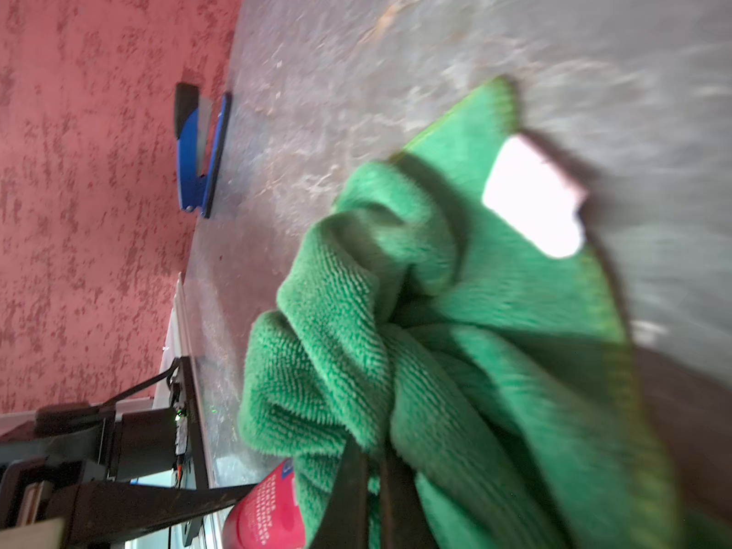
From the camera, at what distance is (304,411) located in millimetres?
94

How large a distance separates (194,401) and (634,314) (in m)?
0.429

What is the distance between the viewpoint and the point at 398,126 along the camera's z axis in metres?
0.135

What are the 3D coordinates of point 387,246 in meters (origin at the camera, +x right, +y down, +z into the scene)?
(0.007, -0.008, 0.100)

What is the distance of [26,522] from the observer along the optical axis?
0.134 metres

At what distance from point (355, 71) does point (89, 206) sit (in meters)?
0.529

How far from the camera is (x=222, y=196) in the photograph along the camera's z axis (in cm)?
38.7

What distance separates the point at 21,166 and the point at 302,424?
59.0 cm

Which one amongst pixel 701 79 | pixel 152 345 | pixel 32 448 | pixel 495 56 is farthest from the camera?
pixel 152 345

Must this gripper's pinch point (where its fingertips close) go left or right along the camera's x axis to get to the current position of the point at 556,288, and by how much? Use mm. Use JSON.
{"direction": "right", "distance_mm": 45}

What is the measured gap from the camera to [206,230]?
0.440 meters

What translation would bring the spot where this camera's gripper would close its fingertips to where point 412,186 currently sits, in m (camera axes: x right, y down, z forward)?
(0.013, -0.078, 0.011)

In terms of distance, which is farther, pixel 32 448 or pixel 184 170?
pixel 184 170

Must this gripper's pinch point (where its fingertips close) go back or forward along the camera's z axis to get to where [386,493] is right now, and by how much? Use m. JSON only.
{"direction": "back", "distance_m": 0.026}

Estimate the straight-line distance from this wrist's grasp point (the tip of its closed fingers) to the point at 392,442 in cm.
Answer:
2.0

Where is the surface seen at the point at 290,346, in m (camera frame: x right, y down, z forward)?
(-0.024, 0.021, 0.098)

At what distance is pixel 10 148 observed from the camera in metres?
0.419

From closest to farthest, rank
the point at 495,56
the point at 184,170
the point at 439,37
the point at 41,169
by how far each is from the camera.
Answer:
the point at 495,56
the point at 439,37
the point at 184,170
the point at 41,169

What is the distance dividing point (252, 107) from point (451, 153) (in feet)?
0.953

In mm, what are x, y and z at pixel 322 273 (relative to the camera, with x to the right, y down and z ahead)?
(-14, 0, 99)

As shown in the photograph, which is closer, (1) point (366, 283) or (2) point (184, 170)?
(1) point (366, 283)

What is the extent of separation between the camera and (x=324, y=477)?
0.095m

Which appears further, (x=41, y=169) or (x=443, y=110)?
(x=41, y=169)

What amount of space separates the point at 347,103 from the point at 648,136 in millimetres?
142

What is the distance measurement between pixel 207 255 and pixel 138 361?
1.221 ft

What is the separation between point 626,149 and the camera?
69mm

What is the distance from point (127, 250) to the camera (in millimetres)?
538
